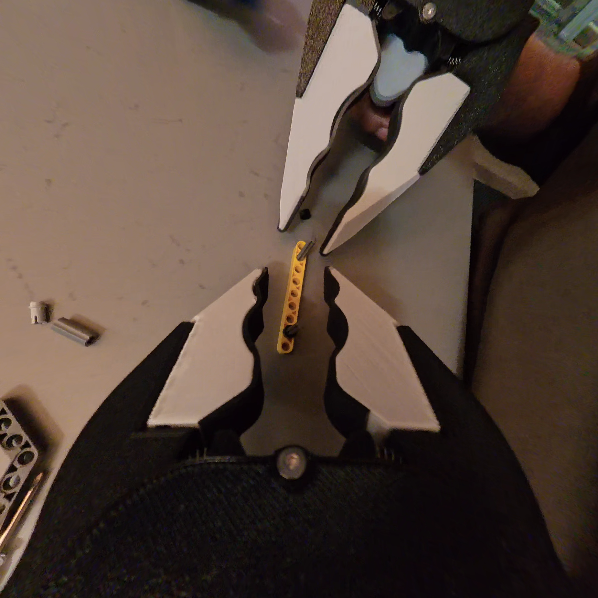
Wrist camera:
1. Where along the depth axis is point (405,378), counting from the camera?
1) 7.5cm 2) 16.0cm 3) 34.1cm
1) 7.5cm
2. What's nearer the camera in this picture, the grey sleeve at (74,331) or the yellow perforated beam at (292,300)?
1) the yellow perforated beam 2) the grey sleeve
2) the grey sleeve
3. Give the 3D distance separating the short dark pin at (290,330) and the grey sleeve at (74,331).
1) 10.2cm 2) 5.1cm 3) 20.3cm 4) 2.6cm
1) 10.2cm
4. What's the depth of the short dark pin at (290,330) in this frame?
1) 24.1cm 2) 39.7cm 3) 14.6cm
3) 14.6cm
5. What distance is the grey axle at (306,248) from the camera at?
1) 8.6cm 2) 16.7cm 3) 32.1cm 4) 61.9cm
2) 16.7cm
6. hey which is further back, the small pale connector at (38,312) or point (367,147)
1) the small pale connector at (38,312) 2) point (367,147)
2) point (367,147)
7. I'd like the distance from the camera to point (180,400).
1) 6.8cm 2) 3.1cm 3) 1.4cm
1) 6.8cm
